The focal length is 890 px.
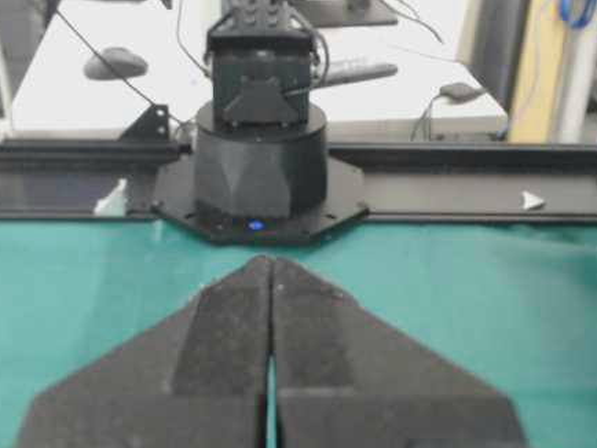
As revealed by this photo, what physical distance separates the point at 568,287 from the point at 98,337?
373 mm

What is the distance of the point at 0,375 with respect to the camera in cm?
59.9

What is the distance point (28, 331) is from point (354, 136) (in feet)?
1.891

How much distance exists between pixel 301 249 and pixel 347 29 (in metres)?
0.754

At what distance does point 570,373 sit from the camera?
627 millimetres

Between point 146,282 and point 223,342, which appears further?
point 146,282

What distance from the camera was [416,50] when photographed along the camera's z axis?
135.4 centimetres

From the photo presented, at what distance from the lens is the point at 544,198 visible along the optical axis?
34.28 inches

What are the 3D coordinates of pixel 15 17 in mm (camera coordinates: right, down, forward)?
(-932, -683, 2944)

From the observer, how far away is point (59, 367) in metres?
0.610

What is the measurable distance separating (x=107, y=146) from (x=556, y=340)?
0.489 metres

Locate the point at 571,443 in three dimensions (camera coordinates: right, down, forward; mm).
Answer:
(172, 138, 563)

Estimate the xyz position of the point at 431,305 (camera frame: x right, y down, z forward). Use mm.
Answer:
(103, 64, 697)

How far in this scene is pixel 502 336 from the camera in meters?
0.665

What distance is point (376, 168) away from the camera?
3.021 feet

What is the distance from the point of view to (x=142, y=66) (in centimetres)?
119.1

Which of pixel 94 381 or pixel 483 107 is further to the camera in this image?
pixel 483 107

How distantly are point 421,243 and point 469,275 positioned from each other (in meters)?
0.059

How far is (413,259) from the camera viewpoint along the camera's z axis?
75.8cm

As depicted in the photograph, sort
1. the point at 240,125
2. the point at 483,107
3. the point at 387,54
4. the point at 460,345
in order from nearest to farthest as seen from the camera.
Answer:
the point at 460,345, the point at 240,125, the point at 483,107, the point at 387,54

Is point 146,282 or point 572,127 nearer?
point 146,282

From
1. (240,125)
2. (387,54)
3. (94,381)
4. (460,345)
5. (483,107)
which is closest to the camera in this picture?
(94,381)
